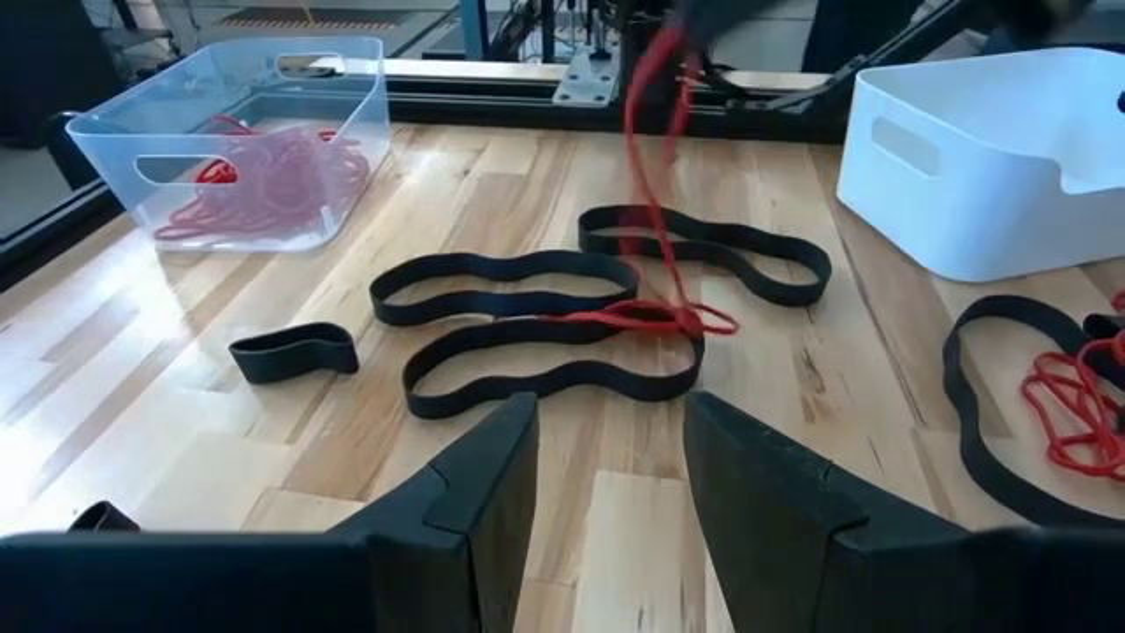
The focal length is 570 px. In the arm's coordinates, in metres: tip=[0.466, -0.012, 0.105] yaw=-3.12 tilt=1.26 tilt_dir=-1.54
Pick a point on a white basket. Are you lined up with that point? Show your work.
White basket: at (981, 169)
Where the gripper would land if it went straight down: below the image
Gap right in the image ≈ 0.196 m
Gap up in the image ≈ 0.195 m
Image right, in the arm's axes = (cos(yaw), sin(yaw)) = (cos(-3.12), sin(-3.12)) = (-1.000, -0.022)
Image up, in the arm's axes = (-sin(yaw), cos(yaw)) = (0.022, -1.000)
Move = gap right · image right + gap up · image up = 0.196 · (-1.000, -0.022) + 0.195 · (0.022, -1.000) = (-0.192, -0.199) m
Target = tip + move = (0.466, -0.012) + (-0.192, -0.199) = (0.274, -0.211) m
Distance to move = √((-0.192)² + (-0.199)²) = 0.277 m
Lined up (within 0.02 m)? 0.277 ≥ 0.02, so no
